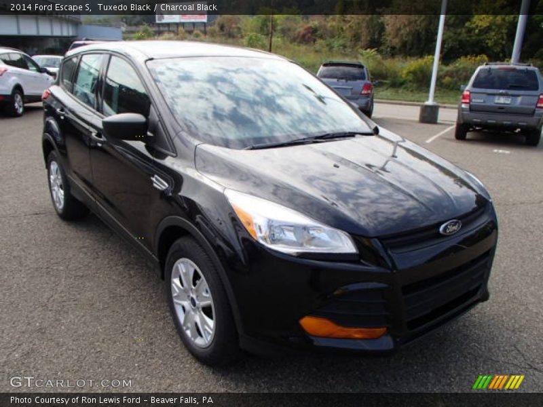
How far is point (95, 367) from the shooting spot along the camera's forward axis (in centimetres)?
254

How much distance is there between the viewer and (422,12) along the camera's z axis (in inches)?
1683

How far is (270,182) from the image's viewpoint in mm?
2322

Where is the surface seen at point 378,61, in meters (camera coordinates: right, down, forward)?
(7.63, -10.15, 32.62)

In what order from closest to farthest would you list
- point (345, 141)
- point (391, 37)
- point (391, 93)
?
1. point (345, 141)
2. point (391, 93)
3. point (391, 37)

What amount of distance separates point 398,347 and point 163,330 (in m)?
1.49

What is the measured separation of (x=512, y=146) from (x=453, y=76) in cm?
2269

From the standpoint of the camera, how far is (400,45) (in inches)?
1766

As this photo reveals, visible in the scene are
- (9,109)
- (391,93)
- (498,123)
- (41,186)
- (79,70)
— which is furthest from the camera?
(391,93)

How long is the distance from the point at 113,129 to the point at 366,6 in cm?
6058

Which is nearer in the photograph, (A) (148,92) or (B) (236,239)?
(B) (236,239)

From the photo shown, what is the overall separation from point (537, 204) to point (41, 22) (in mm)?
45521

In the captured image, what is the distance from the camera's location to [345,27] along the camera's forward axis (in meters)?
52.4

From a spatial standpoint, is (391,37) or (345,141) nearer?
(345,141)

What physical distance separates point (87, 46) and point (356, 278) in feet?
12.0

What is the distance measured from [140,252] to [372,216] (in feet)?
5.57

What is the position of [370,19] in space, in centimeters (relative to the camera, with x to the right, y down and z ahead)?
(1062, -1968, 4881)

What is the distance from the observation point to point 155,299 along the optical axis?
3250mm

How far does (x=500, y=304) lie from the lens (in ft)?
10.7

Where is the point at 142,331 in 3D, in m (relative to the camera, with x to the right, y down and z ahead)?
(-0.82, 0.81, 2.88)

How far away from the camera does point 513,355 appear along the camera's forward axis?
273 centimetres

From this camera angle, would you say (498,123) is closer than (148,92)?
No

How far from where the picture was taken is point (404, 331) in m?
2.16
